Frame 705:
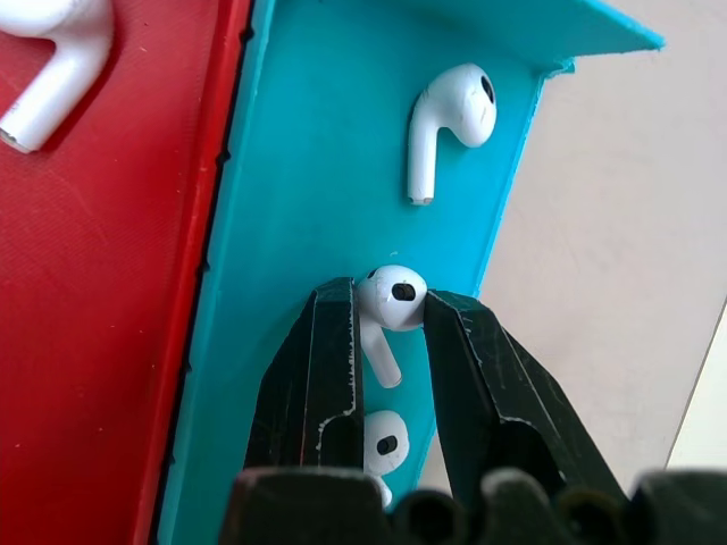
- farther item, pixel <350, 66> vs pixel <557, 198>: Pixel <557, 198>
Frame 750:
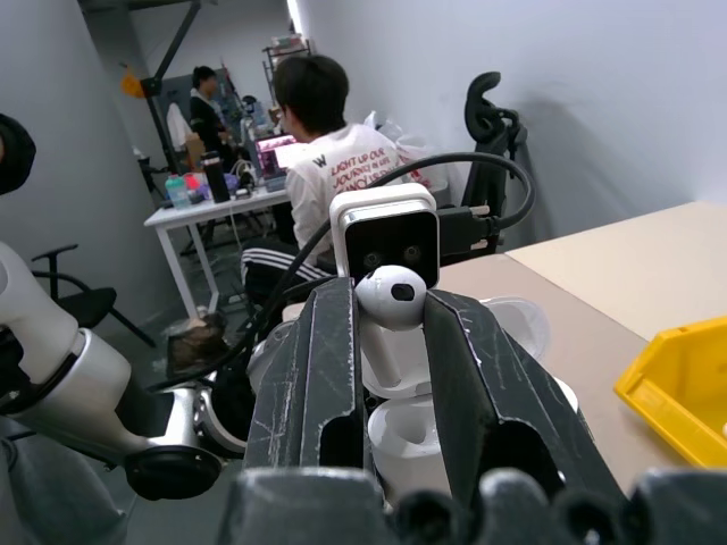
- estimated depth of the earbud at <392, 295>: 10.0 cm
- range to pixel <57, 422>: 27.4 cm
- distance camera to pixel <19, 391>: 25.7 cm
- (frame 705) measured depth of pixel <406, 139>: 10.4 cm
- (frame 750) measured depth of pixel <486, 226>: 20.1 cm
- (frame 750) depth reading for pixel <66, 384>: 26.8 cm
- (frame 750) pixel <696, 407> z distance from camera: 35.0 cm
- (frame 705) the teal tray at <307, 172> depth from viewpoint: 9.4 cm
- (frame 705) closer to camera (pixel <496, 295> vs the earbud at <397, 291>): The earbud at <397, 291>
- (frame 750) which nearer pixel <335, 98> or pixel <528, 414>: Pixel <528, 414>
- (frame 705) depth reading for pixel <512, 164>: 12.2 cm
